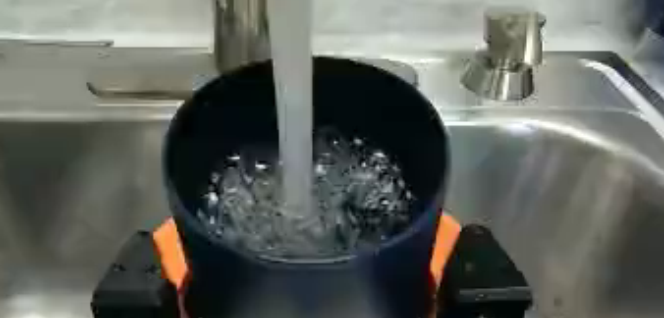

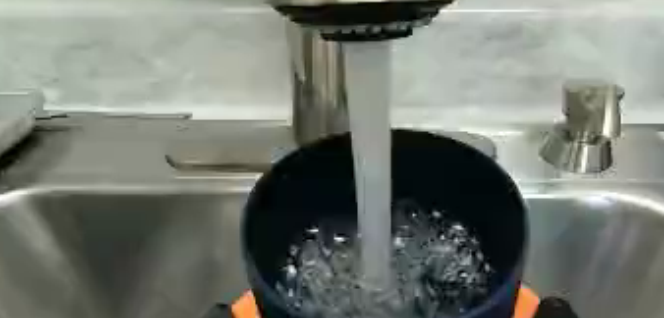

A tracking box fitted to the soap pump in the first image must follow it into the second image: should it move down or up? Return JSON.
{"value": "down"}
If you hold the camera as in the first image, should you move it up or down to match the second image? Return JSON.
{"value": "up"}
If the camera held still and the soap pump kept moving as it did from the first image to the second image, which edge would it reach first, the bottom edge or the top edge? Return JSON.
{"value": "the bottom edge"}
